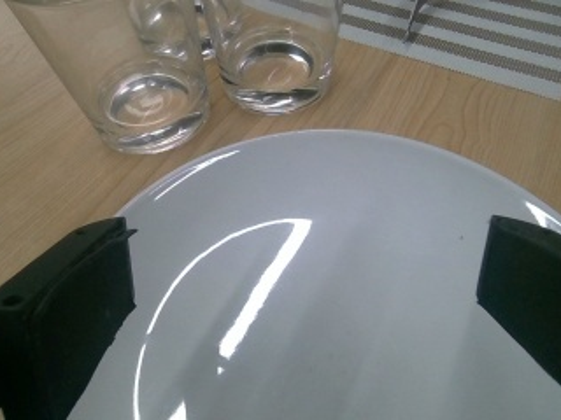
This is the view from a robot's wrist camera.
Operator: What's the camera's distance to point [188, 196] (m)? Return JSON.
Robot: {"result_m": 0.157}
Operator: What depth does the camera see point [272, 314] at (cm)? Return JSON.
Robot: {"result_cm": 14.2}
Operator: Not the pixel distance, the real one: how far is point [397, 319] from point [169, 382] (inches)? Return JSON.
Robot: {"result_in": 3.3}
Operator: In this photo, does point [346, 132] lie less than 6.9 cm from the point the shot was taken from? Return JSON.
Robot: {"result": false}
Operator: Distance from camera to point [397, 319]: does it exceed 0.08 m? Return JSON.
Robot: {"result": true}
